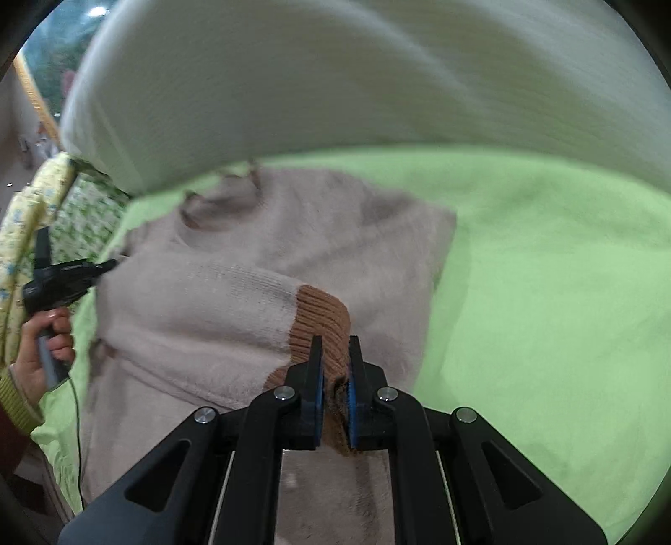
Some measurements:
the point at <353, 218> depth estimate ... 19 cm
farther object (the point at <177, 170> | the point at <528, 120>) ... the point at <177, 170>
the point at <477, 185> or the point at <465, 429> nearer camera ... the point at <465, 429>
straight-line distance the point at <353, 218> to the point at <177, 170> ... 29 cm
